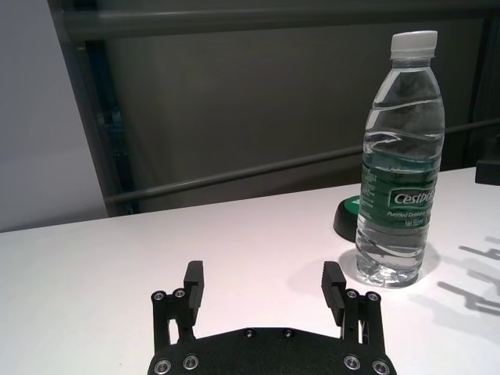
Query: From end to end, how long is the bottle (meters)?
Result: 0.225 metres
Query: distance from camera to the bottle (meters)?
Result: 0.245 metres
